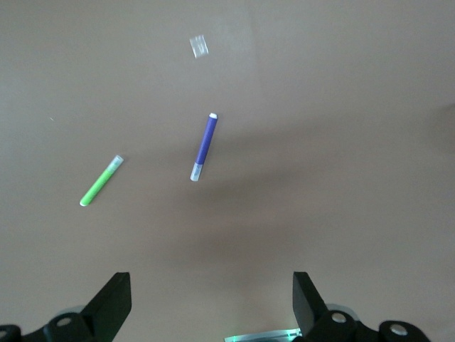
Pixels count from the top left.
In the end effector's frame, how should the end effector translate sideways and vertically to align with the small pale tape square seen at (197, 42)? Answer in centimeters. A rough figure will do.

Left: 4 cm and up: 26 cm.

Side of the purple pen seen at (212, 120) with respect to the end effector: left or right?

Left.

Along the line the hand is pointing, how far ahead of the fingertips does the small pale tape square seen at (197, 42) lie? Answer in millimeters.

325 mm.

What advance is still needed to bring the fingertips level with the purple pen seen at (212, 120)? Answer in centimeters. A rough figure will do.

35 cm.

